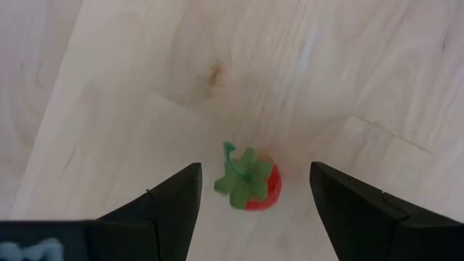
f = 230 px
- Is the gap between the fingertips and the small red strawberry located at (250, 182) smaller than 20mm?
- yes
